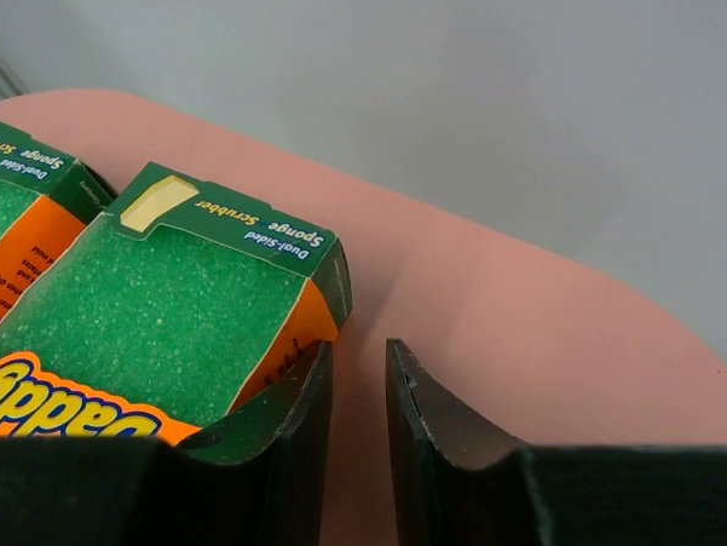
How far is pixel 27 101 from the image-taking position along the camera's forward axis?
23.9 cm

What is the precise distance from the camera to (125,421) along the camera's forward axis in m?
0.10

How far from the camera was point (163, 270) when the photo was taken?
0.13 meters

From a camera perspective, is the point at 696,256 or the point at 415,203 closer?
the point at 415,203

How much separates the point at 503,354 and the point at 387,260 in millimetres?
54

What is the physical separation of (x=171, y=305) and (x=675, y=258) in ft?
1.41

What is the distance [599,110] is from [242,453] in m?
0.36

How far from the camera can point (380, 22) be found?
1.190 ft

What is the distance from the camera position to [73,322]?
12.0 centimetres

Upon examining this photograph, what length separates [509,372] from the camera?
15.4 cm

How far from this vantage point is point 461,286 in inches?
6.76

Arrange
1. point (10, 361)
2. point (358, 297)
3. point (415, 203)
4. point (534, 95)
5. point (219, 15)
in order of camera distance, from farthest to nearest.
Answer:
point (219, 15) → point (534, 95) → point (415, 203) → point (358, 297) → point (10, 361)

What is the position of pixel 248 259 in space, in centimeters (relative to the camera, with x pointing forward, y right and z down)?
(12.6, -3.0, -0.3)

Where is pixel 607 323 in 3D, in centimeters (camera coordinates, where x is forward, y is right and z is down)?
(16.1, 8.4, 1.8)

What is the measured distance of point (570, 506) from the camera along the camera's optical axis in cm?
3.1

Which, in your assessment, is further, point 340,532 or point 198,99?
point 198,99

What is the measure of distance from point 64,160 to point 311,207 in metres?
0.09

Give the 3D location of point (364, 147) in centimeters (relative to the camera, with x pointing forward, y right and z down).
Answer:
(48.1, 0.1, -12.7)

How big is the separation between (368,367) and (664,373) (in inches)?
3.81

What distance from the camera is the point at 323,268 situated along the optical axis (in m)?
0.13

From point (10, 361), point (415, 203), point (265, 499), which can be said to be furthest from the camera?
point (415, 203)

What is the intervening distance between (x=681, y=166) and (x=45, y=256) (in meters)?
0.39

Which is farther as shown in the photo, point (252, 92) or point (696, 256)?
point (252, 92)
